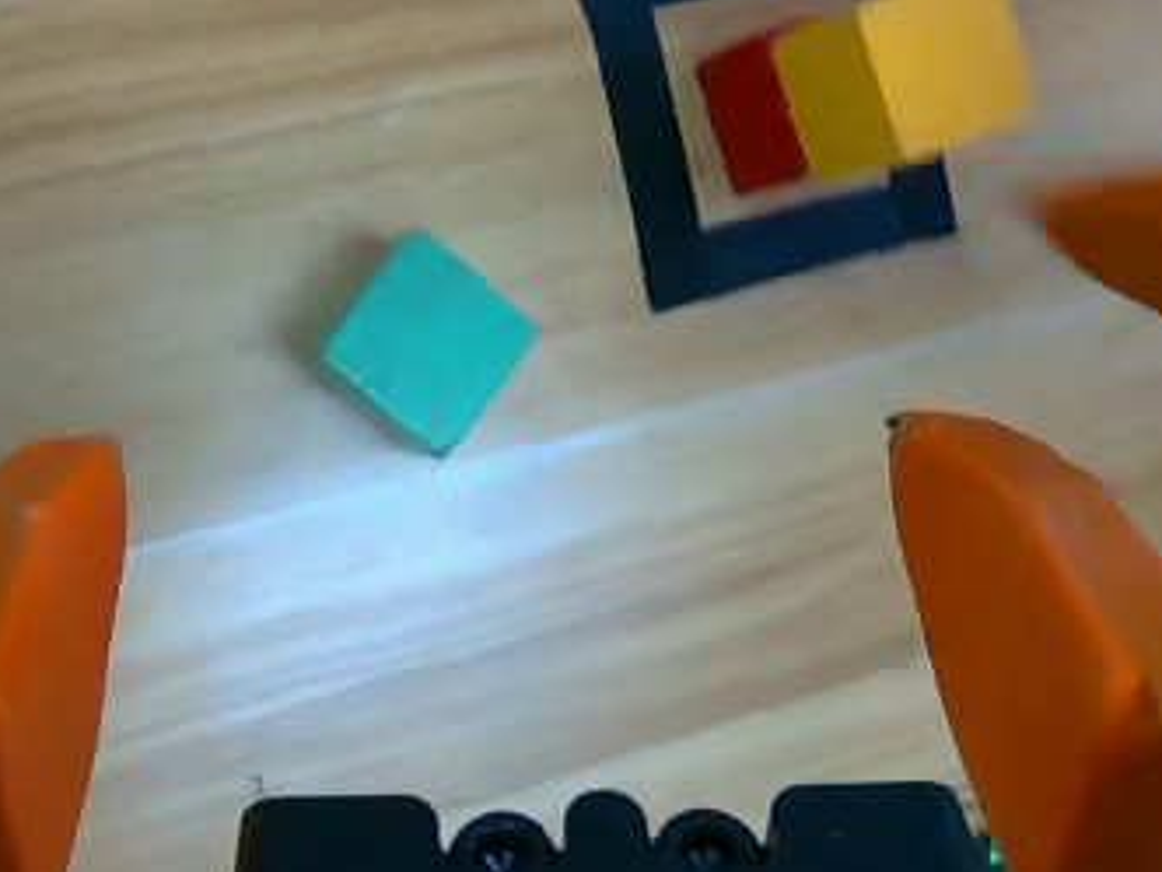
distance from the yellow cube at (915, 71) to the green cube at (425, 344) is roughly 12.9 cm
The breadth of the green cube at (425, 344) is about 4.0 cm.
